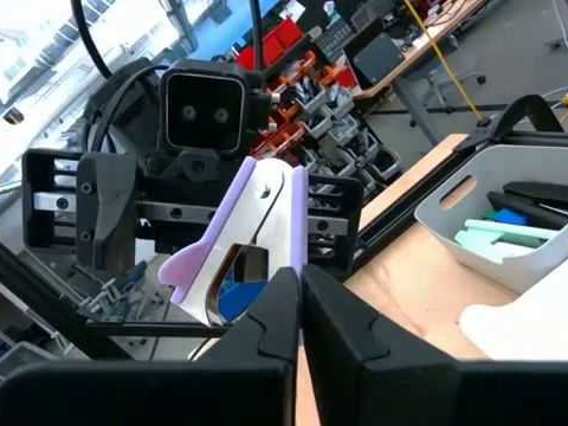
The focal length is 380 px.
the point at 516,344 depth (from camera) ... 30 cm
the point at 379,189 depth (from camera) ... 233 cm
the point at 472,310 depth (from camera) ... 33 cm
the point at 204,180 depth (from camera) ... 21 cm
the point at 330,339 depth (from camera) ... 7 cm
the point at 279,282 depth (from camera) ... 9 cm
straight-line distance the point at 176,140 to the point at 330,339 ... 17 cm
